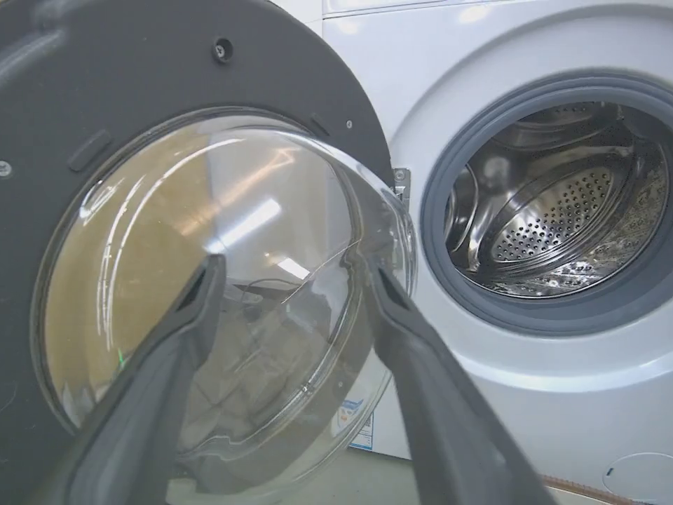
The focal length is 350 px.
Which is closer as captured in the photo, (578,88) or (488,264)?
(578,88)

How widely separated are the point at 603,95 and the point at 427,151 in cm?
19.3

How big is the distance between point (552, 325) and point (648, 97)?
0.30 meters

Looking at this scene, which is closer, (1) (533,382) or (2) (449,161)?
(2) (449,161)

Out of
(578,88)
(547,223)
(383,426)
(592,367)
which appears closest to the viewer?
(578,88)

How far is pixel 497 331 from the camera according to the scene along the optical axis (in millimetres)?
522

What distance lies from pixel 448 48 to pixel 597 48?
0.15 m

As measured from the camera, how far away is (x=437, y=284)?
0.51 m

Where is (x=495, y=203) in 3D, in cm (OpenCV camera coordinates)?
(35.5, -11.1, 80.5)

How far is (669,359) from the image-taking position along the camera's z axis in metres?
0.48

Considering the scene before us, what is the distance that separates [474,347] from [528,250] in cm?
35.9

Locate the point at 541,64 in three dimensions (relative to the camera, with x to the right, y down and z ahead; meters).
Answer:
(0.226, -0.208, 0.388)

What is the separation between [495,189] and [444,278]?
0.39 meters

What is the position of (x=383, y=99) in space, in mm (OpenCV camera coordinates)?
(56, -186, 418)

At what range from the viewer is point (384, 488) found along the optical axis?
612mm

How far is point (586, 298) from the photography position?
0.50m

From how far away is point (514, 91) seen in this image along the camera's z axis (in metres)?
0.41

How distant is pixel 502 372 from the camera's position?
0.54 meters

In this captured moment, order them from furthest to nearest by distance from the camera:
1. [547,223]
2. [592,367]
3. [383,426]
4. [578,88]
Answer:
[547,223]
[383,426]
[592,367]
[578,88]

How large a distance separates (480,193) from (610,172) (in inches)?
9.22

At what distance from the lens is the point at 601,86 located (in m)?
0.38

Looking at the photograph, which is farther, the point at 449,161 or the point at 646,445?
the point at 646,445

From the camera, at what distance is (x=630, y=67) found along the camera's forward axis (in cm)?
37.3
